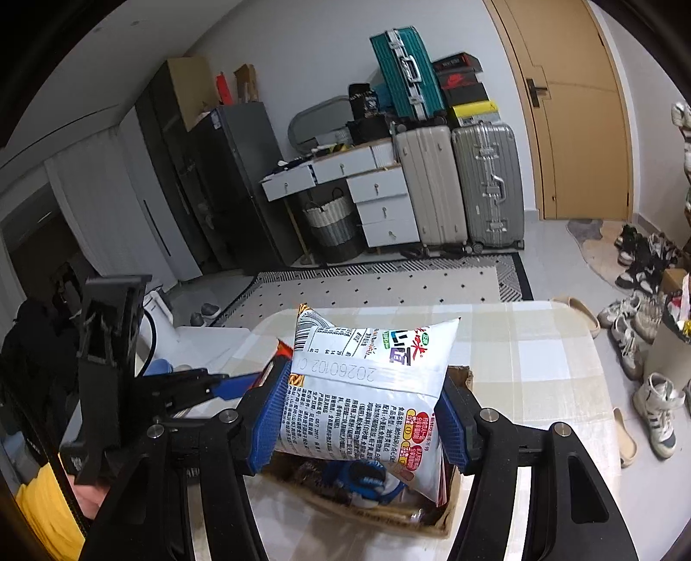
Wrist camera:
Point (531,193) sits 1.53 m from the camera.
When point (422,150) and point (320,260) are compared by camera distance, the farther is point (320,260).
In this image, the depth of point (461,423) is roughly 0.07 m.
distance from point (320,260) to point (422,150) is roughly 1.09 m
